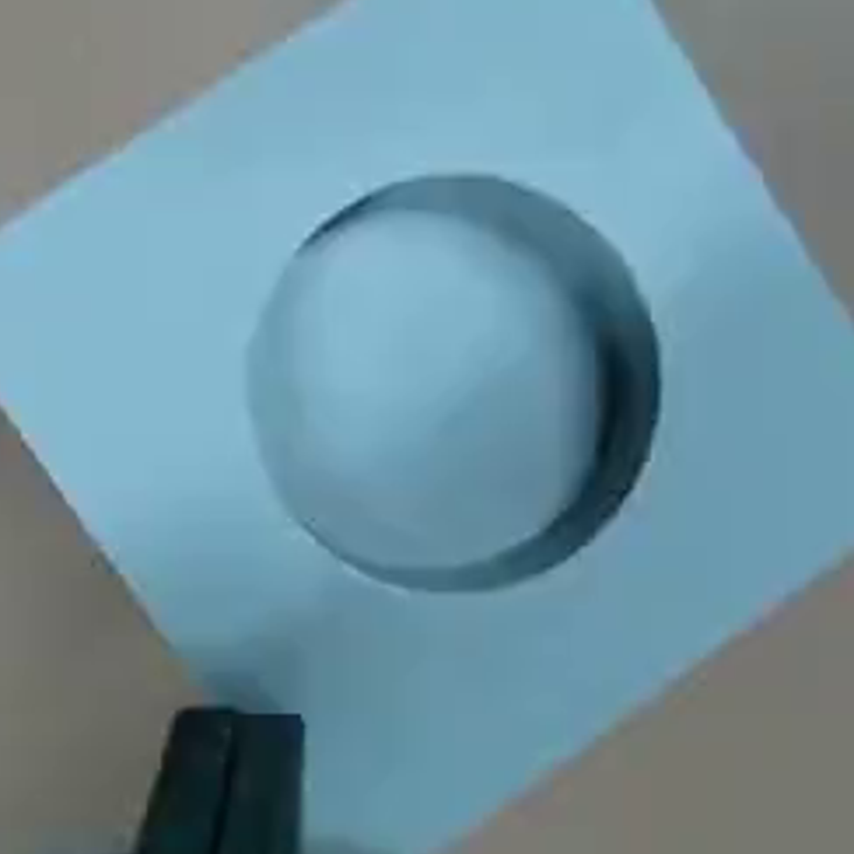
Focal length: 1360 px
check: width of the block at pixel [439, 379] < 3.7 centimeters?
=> no
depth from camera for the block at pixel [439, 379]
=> 17.3 centimeters
